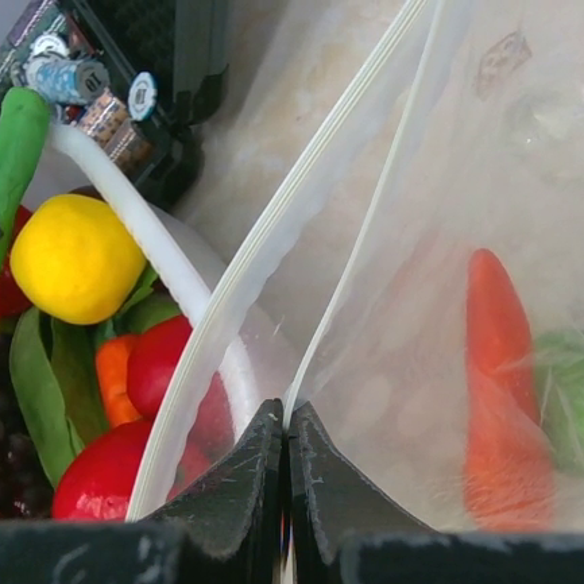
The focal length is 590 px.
(1) After turning the picture upside down, would the yellow lemon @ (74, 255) end up nearer the top edge than the long green pod?
A: no B: yes
Solution: B
(2) Would taping a card over the right half of the image leave the yellow lemon mostly uncovered?
A: yes B: no
Solution: A
(3) If one sentence says the long green pod is not left of centre and another says the long green pod is not right of centre, which sentence is correct, the second or the first?
A: the second B: the first
Solution: A
